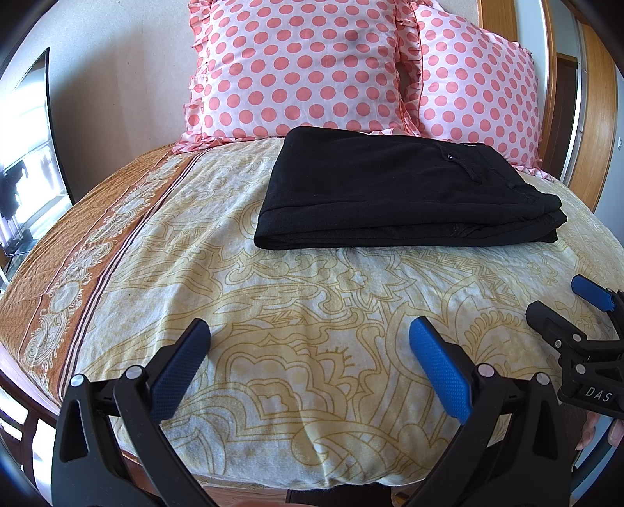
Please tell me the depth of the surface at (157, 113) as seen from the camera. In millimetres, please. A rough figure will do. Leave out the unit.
473
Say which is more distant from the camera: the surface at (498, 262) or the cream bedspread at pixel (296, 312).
surface at (498, 262)
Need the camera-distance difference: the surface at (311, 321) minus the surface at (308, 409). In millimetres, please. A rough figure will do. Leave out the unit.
35
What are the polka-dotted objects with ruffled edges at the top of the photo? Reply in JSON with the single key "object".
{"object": "pillows"}
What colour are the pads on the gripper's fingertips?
Blue
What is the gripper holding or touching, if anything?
The gripper at the bottom of the photo is open and isn't holding anything.
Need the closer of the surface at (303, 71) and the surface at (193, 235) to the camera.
surface at (193, 235)
